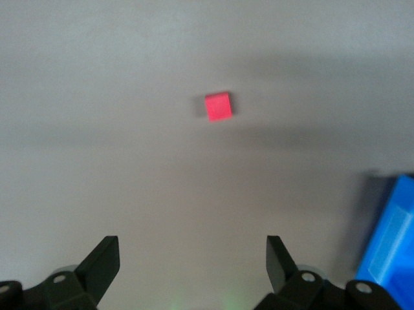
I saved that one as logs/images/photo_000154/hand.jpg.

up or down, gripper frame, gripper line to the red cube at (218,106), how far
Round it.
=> 5 inches up relative to the gripper axis.
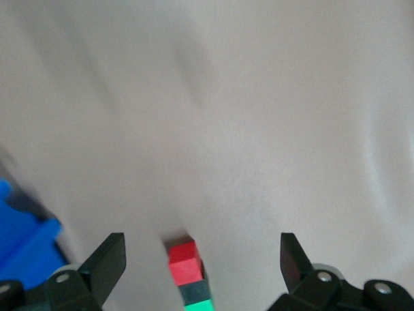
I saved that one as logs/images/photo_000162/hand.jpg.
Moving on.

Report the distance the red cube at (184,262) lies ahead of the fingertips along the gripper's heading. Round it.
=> About 5 inches along the axis.
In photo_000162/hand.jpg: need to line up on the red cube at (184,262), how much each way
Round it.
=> Just 1 inch to the left and 3 inches down.
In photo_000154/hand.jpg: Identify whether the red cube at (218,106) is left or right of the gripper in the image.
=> Right.
